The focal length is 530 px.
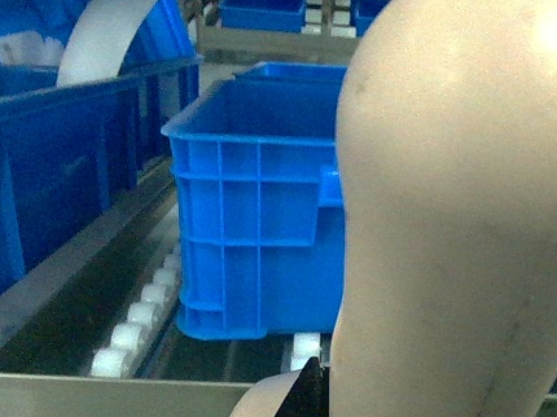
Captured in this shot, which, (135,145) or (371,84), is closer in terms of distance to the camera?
(371,84)

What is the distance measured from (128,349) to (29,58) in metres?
0.547

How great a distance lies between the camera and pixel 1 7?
0.801m

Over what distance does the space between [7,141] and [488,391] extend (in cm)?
44.5

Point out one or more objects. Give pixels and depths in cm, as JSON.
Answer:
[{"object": "tray", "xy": [262, 225], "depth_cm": 39.0}]

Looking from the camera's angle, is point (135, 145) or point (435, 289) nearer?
point (435, 289)

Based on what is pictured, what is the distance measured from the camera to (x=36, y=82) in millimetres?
785

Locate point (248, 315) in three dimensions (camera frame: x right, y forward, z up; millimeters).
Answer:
(-24, 422, -86)

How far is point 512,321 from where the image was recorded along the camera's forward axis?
5.8 cm

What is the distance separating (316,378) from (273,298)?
0.337 metres

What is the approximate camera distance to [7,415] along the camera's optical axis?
14.49 inches

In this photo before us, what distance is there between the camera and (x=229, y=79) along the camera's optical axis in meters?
0.767

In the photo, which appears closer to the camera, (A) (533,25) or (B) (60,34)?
(A) (533,25)

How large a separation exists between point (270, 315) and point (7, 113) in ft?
0.836

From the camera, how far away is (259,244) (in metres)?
0.391

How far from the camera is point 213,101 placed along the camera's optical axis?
668mm

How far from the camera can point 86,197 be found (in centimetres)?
58.7

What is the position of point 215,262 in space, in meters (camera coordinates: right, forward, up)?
(-0.048, 0.412, -0.042)
